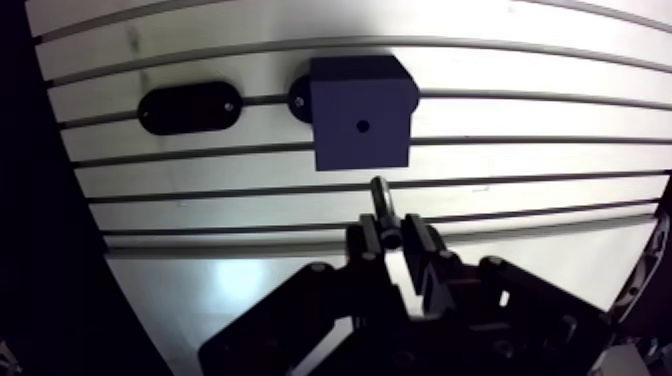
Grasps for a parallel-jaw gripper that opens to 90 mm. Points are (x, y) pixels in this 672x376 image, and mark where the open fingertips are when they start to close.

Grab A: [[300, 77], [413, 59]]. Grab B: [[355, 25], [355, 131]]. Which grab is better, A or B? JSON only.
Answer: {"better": "A", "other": "finger_hits_object"}

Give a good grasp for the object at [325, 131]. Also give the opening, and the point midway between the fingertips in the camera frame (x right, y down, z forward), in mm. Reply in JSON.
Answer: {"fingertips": [[303, 101], [408, 60]], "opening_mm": 90, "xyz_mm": [27, -88, 293]}

